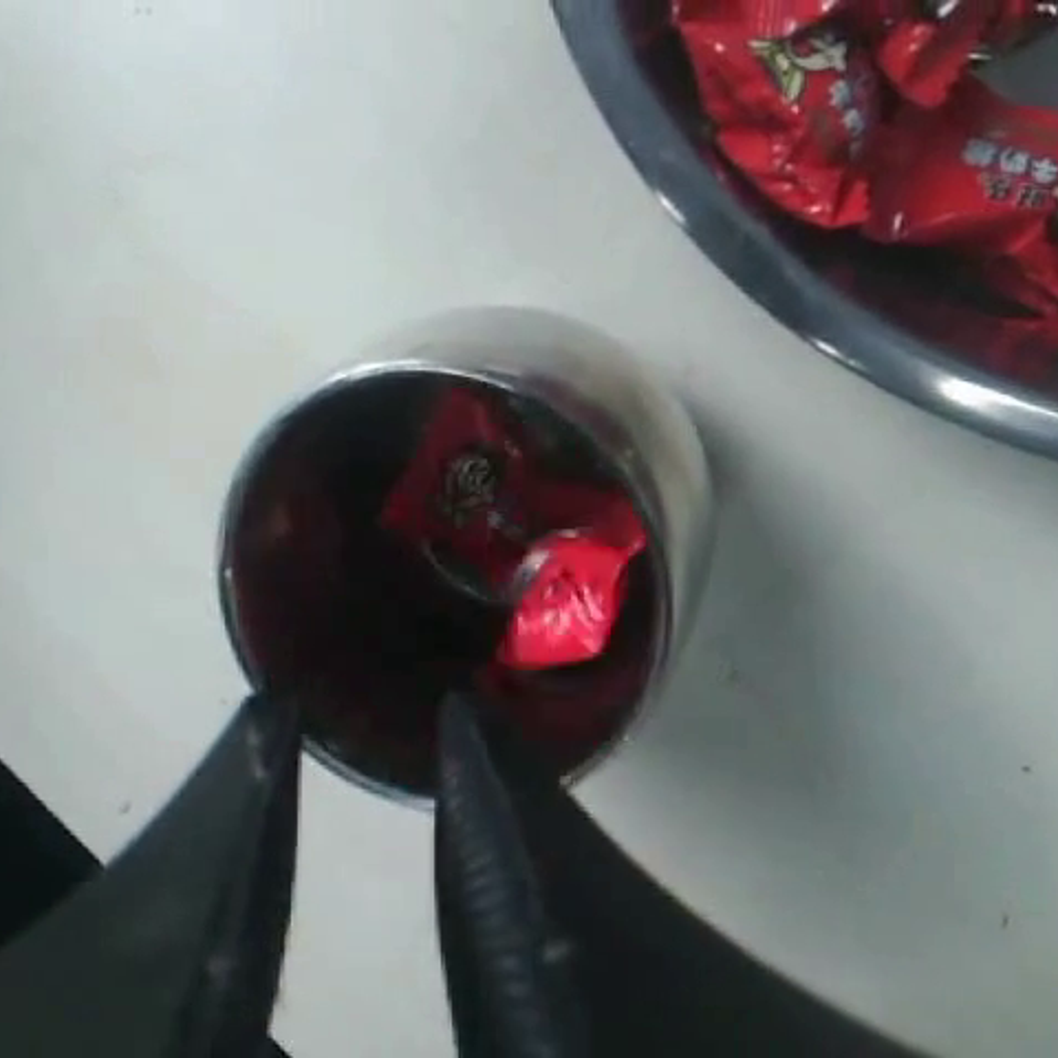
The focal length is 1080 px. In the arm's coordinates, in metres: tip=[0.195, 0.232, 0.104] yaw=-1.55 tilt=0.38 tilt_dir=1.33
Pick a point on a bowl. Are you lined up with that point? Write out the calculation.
Bowl: at (898, 314)
Going straight down, the gripper lands at: (568, 512)
Error right in the image ≈ 0.053 m
Error up in the image ≈ 0.046 m
Image right, in the arm's axes = (cos(yaw), sin(yaw)) = (cos(-1.55), sin(-1.55)) = (0.021, -1.000)
Image up, in the arm's axes = (-sin(yaw), cos(yaw)) = (1.000, 0.021)
Move = error right * image right + error up * image up = 0.053 * (0.021, -1.000) + 0.046 * (1.000, 0.021) = (0.047, -0.052) m
Goal = tip + move = (0.195, 0.232) + (0.047, -0.052) = (0.242, 0.180) m
Distance to move = sqrt(0.047^2 + (-0.052)^2) = 0.070 m
Lined up (within 0.02 m)? 0.070 >= 0.02, so no
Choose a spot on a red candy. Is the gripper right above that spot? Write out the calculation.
Red candy: at (790, 100)
Going straight down, the gripper lands at: (568, 512)
Error right in the image ≈ 0.035 m
Error up in the image ≈ 0.076 m
Image right, in the arm's axes = (cos(yaw), sin(yaw)) = (cos(-1.55), sin(-1.55)) = (0.021, -1.000)
Image up, in the arm's axes = (-sin(yaw), cos(yaw)) = (1.000, 0.021)
Move = error right * image right + error up * image up = 0.035 * (0.021, -1.000) + 0.076 * (1.000, 0.021) = (0.077, -0.033) m
Goal = tip + move = (0.195, 0.232) + (0.077, -0.033) = (0.272, 0.199) m
Distance to move = sqrt(0.077^2 + (-0.033)^2) = 0.084 m
Lined up (within 0.02 m)? 0.084 >= 0.02, so no
